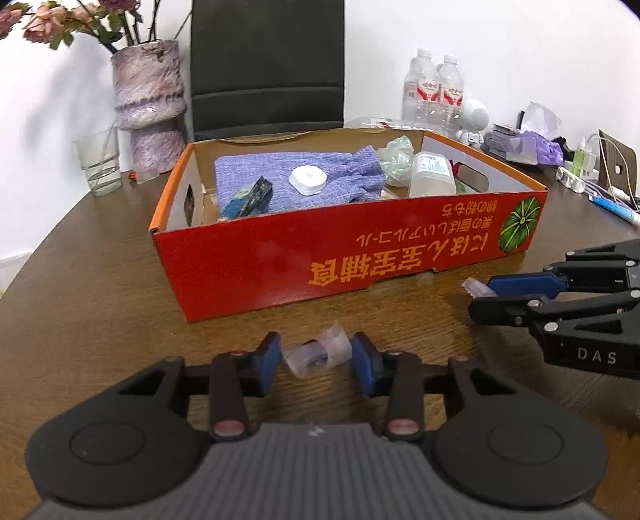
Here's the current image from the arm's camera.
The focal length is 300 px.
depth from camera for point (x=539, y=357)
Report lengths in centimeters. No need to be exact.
16 centimeters

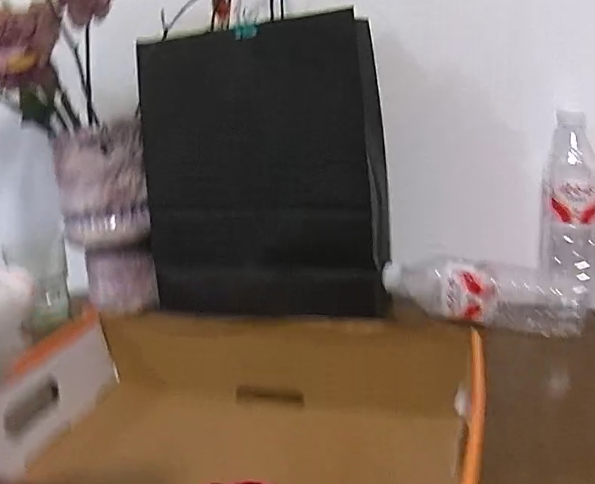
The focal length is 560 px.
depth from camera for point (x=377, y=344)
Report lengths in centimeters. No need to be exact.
42 centimeters

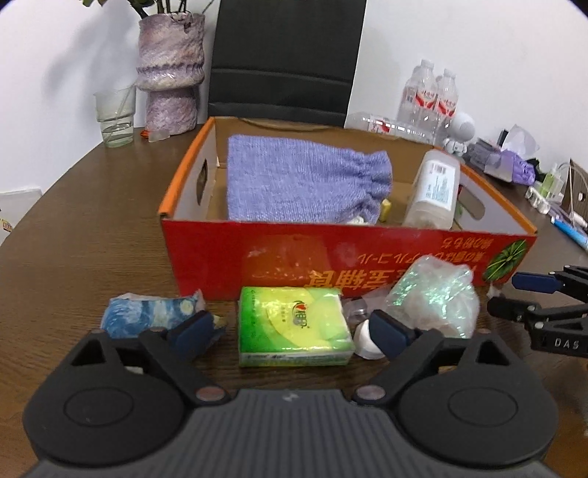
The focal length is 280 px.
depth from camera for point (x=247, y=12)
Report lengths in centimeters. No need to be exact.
33 centimeters

